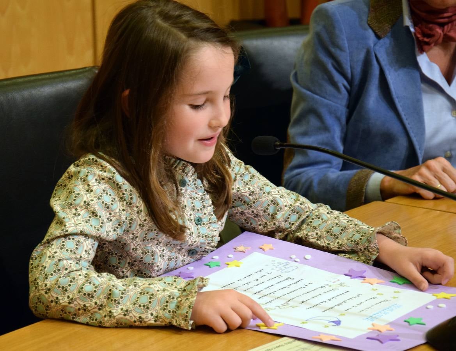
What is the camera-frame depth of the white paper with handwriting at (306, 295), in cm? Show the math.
Opposite edges: (203, 289), (435, 298)
True span across the view ≈ 34.5 cm
Span in pixels = √((435 − 203)² + (298 − 289)²) = 232 px
Focal length ≈ 1170 px
Depth = focal length × true span / span in pixels = 1170 × 34.5 / 232 = 174.0 cm
